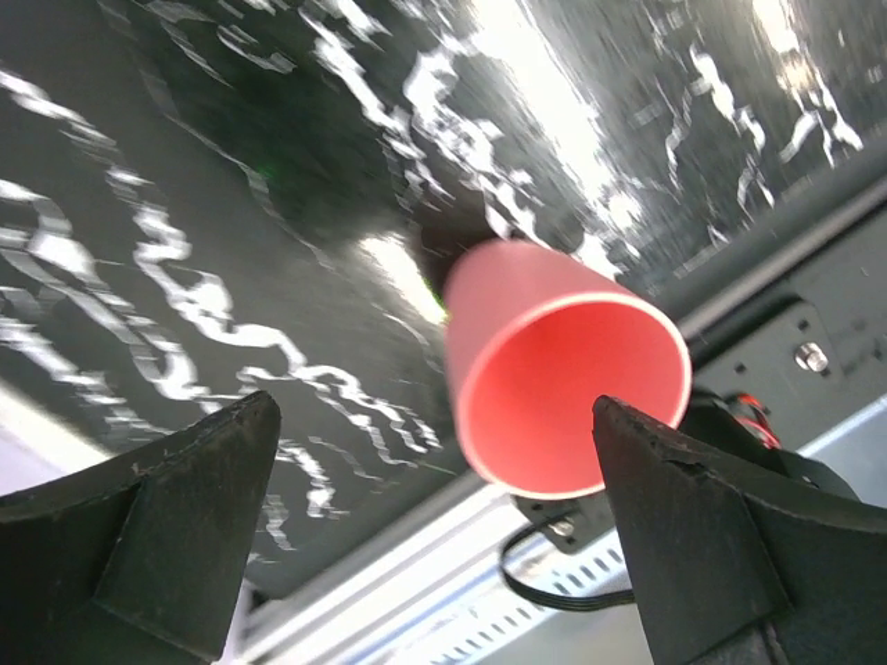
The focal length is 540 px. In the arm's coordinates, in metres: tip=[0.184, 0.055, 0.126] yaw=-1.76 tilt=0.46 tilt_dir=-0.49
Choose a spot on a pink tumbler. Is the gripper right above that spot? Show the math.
Pink tumbler: at (561, 374)
Where the gripper would land: (404, 273)
Error right in the image ≈ 0.063 m
Error up in the image ≈ -0.032 m
Image right, in the arm's axes = (cos(yaw), sin(yaw)) = (cos(-1.76), sin(-1.76)) = (-0.188, -0.982)
Image up, in the arm's axes = (-sin(yaw), cos(yaw)) = (0.982, -0.188)
Move = error right * image right + error up * image up = 0.063 * (-0.188, -0.982) + (-0.032) * (0.982, -0.188) = (-0.043, -0.056) m
New position = tip + move = (0.184, 0.055) + (-0.043, -0.056) = (0.141, -0.001) m
Length of the move = sqrt((-0.043)^2 + (-0.056)^2) = 0.071 m
Lined up (within 0.02 m)? 0.071 >= 0.02, so no
